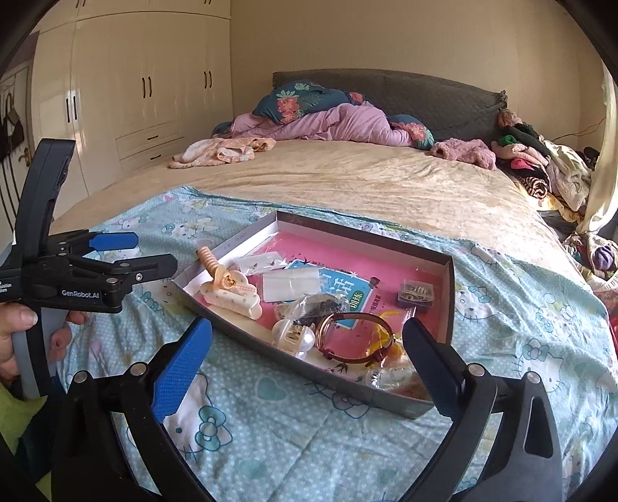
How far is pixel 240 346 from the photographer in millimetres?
225

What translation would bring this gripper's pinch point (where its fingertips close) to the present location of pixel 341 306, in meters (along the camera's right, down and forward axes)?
(0.033, 0.015, 0.099)

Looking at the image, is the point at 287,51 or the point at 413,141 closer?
the point at 413,141

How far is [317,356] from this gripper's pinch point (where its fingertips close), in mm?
109

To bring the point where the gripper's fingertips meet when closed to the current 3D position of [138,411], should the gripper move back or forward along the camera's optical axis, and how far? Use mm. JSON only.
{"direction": "back", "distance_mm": 85}

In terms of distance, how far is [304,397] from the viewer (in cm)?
18.1

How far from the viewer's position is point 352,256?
0.36 m

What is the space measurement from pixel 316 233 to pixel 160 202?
46.9 centimetres

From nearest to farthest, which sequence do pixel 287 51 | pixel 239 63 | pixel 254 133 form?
pixel 254 133 → pixel 287 51 → pixel 239 63

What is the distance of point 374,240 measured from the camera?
0.35 m

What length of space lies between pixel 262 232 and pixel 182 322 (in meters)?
0.20

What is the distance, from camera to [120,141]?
143.5 centimetres

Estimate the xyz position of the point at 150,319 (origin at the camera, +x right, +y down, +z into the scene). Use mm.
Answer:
(-194, 81, 238)

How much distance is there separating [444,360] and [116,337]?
336 millimetres

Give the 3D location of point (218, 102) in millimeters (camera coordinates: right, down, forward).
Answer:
(-1061, -1813, 2277)

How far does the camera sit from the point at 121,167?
154.0 centimetres

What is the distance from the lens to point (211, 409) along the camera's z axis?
0.17 metres

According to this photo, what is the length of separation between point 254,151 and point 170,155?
1.52 meters

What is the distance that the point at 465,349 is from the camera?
207 millimetres

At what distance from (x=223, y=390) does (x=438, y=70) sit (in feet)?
7.88

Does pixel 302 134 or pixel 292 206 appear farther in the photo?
pixel 302 134

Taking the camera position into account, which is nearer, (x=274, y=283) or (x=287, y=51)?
(x=274, y=283)

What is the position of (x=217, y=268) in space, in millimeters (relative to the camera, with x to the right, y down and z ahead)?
(-99, 17, 249)

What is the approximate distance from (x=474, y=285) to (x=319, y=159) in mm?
794

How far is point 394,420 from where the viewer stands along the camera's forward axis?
6.24 inches

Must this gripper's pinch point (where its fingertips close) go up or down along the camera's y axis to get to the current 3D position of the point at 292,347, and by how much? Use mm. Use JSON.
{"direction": "down", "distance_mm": 43}

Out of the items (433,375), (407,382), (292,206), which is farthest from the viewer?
(292,206)
